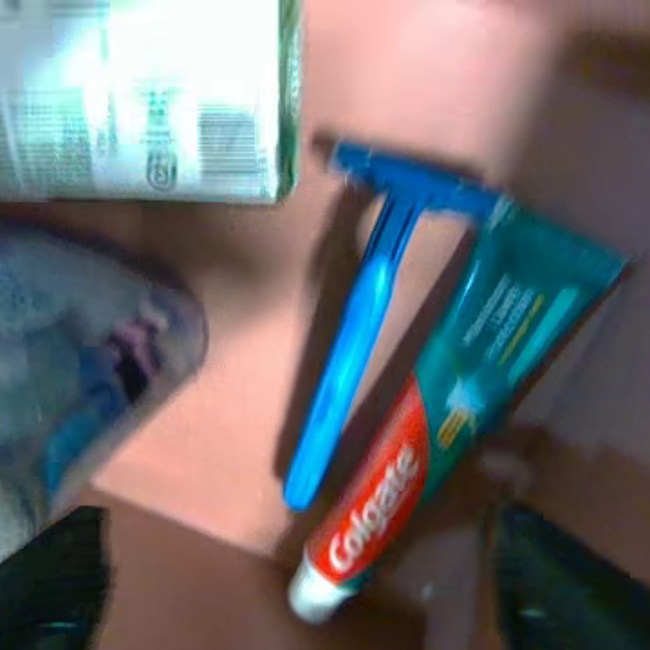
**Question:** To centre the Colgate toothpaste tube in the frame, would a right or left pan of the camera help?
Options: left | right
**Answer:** right

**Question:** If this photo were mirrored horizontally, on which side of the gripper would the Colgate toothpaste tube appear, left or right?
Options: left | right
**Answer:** left

